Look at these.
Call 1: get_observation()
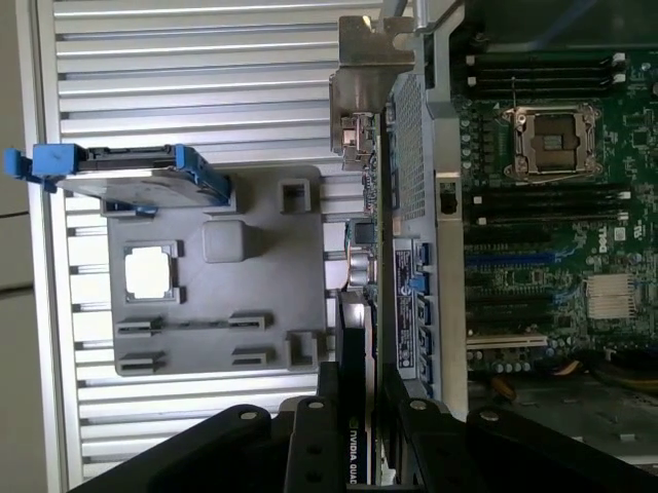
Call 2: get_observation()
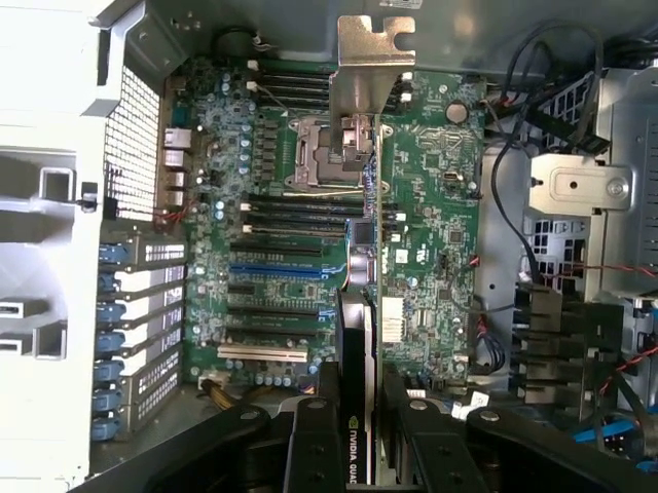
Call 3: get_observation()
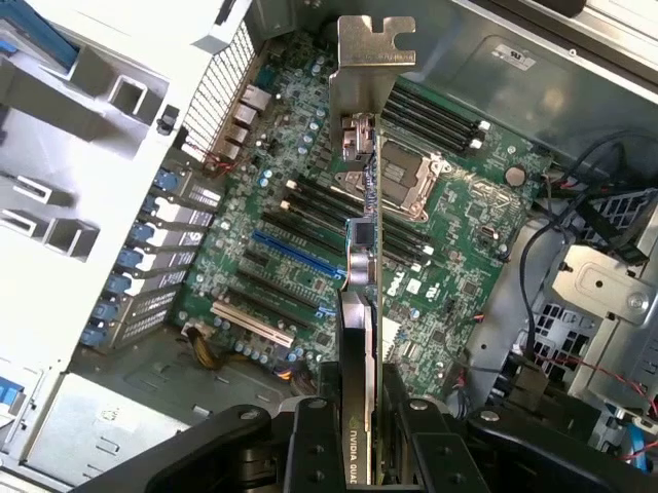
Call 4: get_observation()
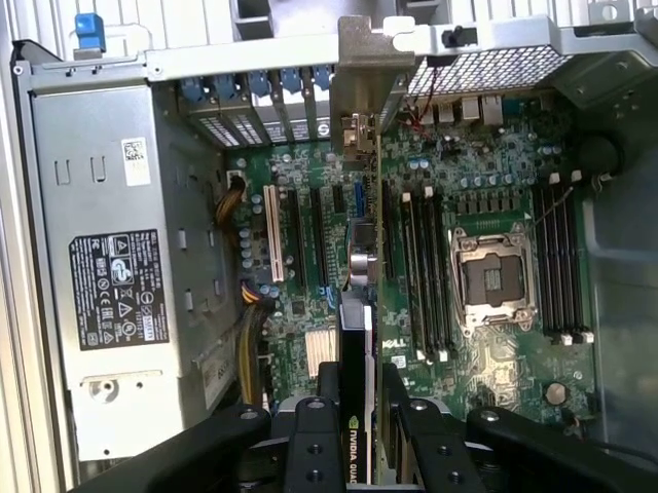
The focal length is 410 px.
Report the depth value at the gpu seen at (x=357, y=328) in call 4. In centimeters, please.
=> 14.4 cm
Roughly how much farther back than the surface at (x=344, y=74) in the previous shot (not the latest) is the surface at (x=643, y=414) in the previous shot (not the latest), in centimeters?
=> 16.8 cm
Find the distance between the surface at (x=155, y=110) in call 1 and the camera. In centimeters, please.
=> 41.6 cm
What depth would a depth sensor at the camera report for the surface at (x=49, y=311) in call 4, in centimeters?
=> 22.5 cm
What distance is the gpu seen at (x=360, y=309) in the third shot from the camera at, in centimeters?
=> 14.5 cm
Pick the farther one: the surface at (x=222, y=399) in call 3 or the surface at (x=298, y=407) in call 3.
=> the surface at (x=222, y=399) in call 3
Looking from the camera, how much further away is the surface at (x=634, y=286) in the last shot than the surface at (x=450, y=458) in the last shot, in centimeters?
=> 23.6 cm
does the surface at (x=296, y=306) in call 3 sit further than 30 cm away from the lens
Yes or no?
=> yes
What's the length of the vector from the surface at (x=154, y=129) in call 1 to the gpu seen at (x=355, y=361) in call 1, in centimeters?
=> 36.7 cm
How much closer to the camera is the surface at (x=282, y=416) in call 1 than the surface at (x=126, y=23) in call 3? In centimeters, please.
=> 30.3 cm
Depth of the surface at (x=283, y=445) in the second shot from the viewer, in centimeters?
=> 10.0 cm
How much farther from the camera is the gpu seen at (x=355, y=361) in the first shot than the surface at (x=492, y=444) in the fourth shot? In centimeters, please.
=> 4.6 cm
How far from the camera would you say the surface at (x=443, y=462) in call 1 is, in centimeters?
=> 8.4 cm
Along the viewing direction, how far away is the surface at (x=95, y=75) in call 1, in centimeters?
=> 41.4 cm
